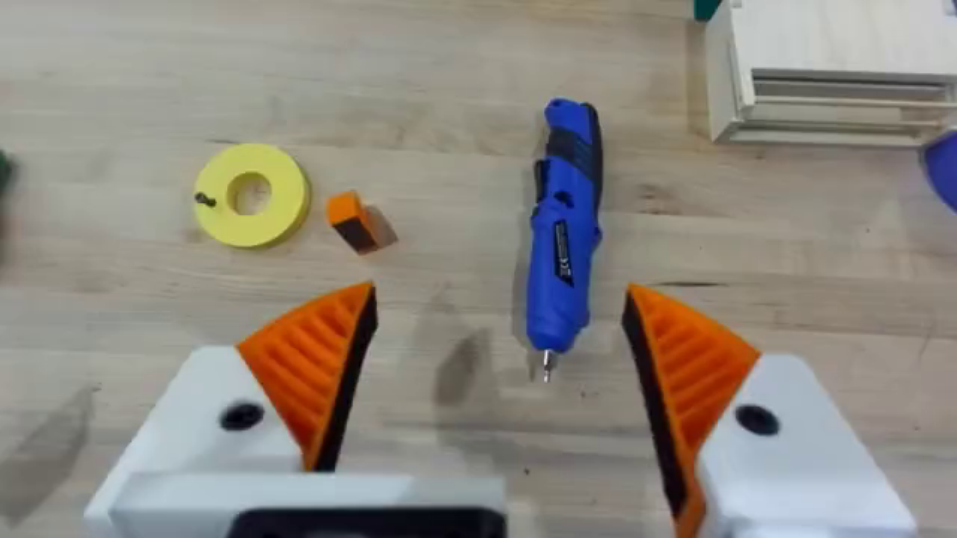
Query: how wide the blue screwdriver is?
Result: Just about 2.0 in.
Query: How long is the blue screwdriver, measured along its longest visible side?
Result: It comes to about 8.0 in.
